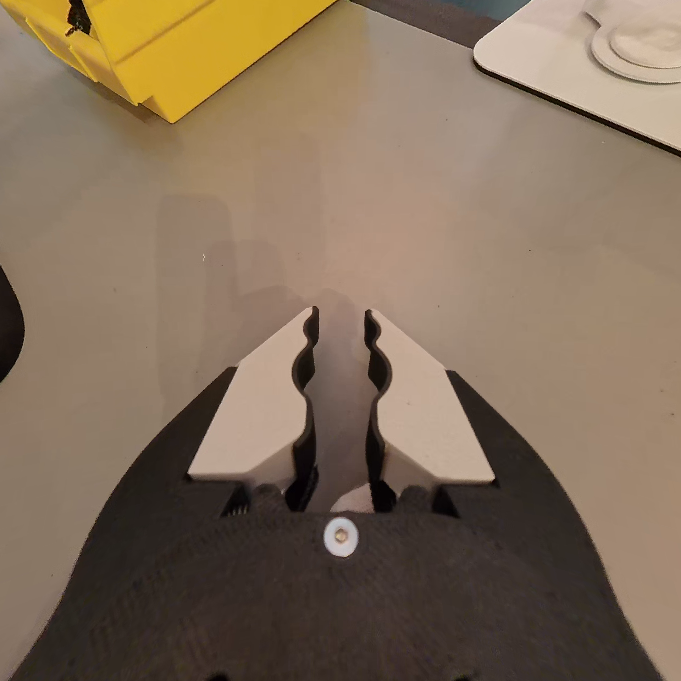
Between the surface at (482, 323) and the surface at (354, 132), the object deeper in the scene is the surface at (354, 132).
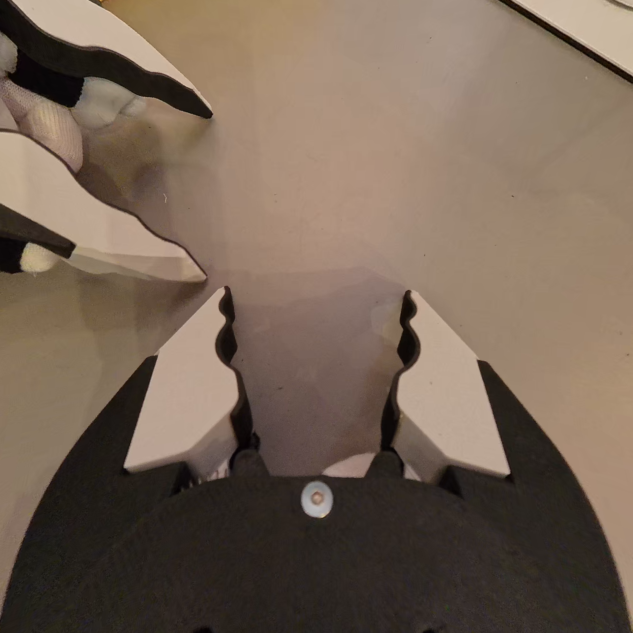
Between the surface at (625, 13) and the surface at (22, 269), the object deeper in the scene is the surface at (625, 13).
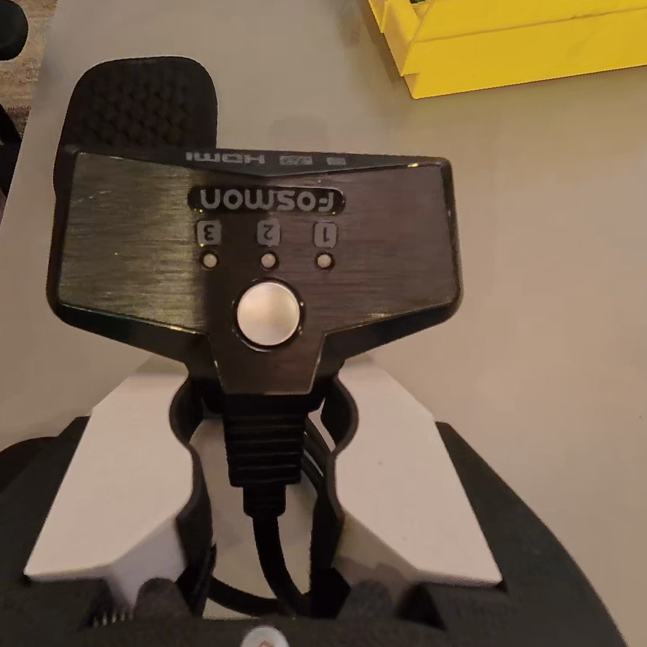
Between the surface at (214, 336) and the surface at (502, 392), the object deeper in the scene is the surface at (502, 392).
